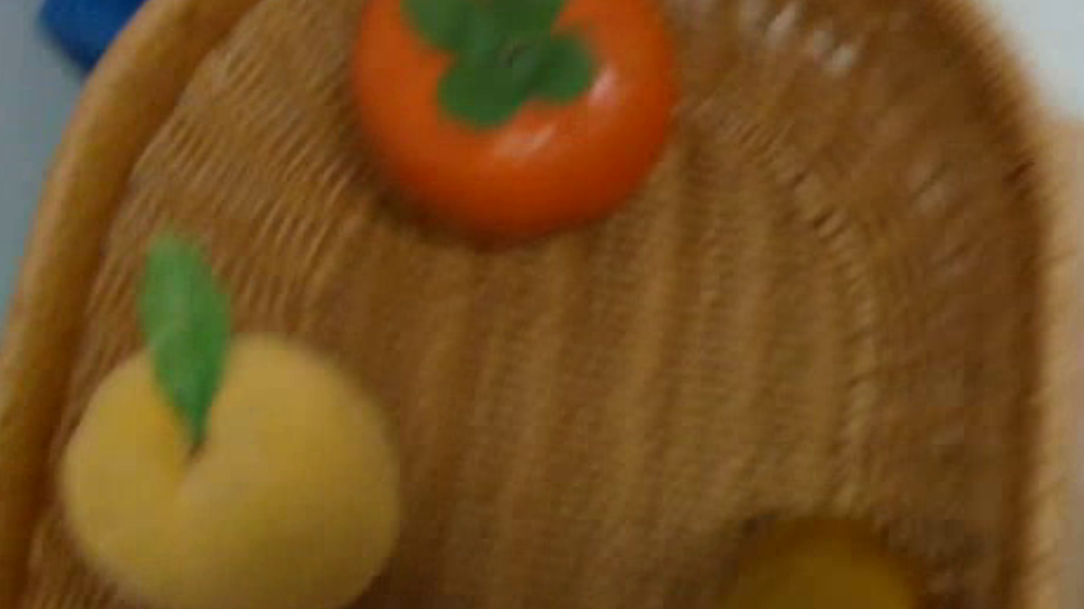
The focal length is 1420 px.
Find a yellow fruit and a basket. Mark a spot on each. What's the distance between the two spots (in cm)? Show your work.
Yellow fruit: pixel (231, 506), depth ~ 34.3 cm
Basket: pixel (614, 424), depth ~ 41.1 cm
Gap across the image ~ 9.3 cm
Depth gap = 41.1 - 34.3 = 6.8 cm
Straight-line distance = sqrt(gap across the image**2 + depth gap**2) = sqrt(9.3**2 + 6.8**2) = 11.5 cm
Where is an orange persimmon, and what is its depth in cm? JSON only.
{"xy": [518, 83], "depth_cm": 38.5}
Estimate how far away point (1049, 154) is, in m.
0.35
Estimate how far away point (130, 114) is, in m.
0.39
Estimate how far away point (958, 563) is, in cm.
36.6
